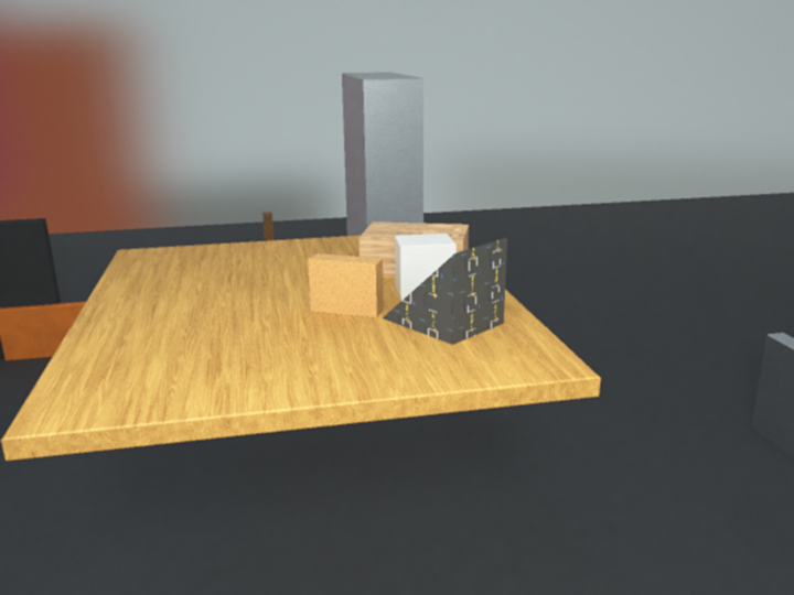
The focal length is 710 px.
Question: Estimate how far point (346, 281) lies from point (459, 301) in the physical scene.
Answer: About 0.206 meters.

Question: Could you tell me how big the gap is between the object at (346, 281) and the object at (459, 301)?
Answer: About 0.008 meters.

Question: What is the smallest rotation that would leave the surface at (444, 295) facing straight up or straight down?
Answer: About 90°.

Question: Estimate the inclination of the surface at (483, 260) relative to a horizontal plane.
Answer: About 90°.

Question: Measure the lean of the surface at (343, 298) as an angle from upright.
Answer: About 0°.

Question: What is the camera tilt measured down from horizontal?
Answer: About 20°.

